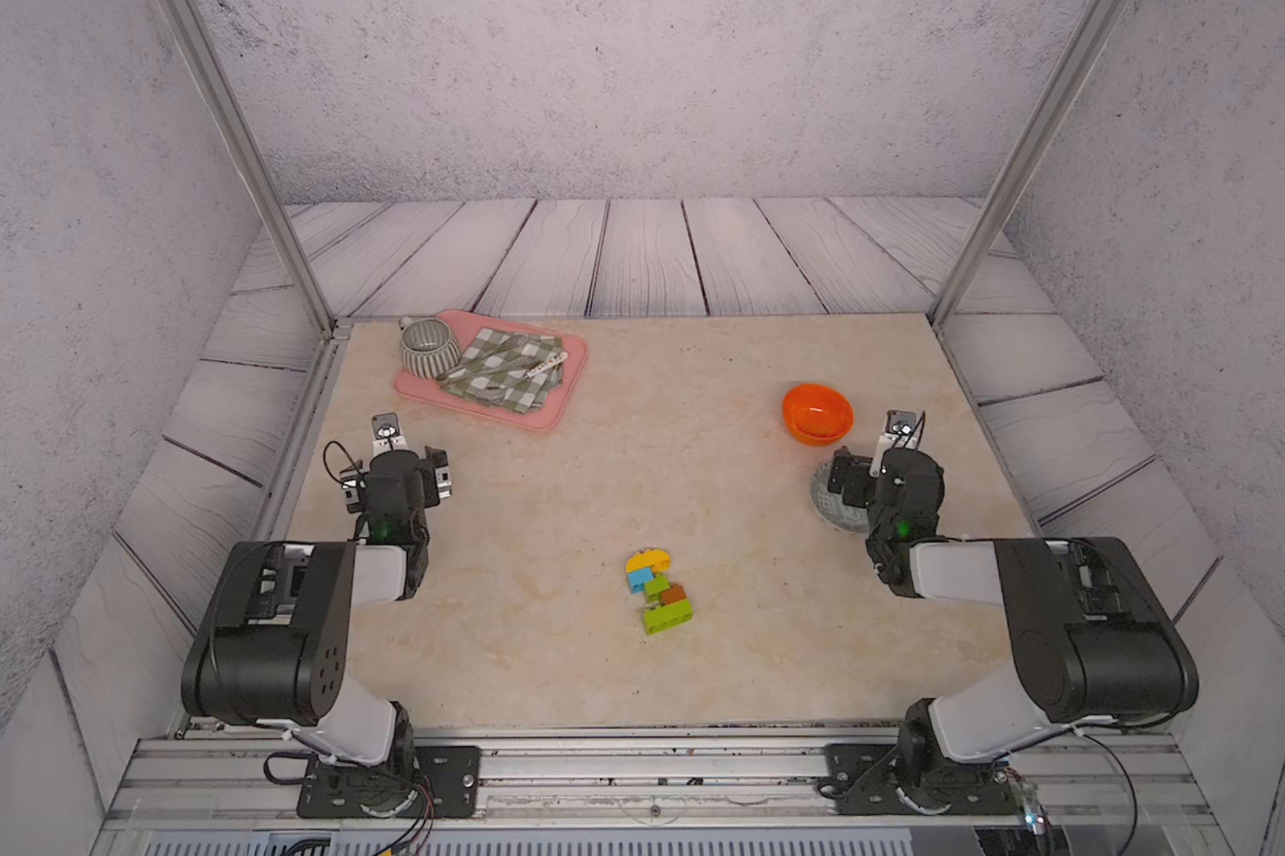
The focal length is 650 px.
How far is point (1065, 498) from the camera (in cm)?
94.7
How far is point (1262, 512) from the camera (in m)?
0.668
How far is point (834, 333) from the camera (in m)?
1.225
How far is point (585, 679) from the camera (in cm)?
82.6
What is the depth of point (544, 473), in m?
1.024
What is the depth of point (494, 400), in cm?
108.8
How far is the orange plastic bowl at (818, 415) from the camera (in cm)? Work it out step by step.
Actual span ≈ 10.7 cm
Edge pixels: (818, 383), (818, 447)
Apparent span = 447 - 383 = 64 px
Depth = focal length * actual span / apparent span = 650 * 10.7 / 64 = 108.7 cm
